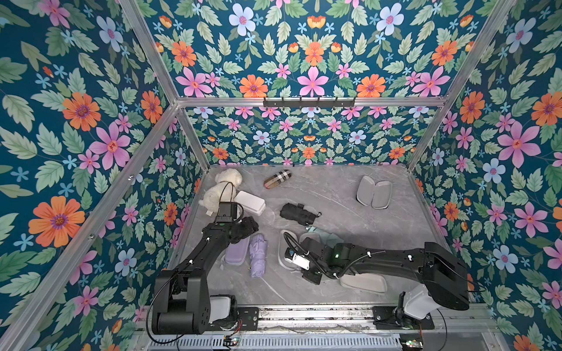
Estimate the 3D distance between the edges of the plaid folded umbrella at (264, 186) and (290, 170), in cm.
16.6
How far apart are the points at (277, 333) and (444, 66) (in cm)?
117.8
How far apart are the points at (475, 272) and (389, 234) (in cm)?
33.0
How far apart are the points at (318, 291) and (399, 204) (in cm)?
58.5
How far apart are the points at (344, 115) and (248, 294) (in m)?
0.882
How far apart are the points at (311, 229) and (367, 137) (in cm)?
56.8
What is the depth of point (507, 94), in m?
0.696
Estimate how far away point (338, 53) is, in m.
0.811
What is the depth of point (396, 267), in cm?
48.3
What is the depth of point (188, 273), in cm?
45.1
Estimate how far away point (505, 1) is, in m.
0.678
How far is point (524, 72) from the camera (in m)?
0.645
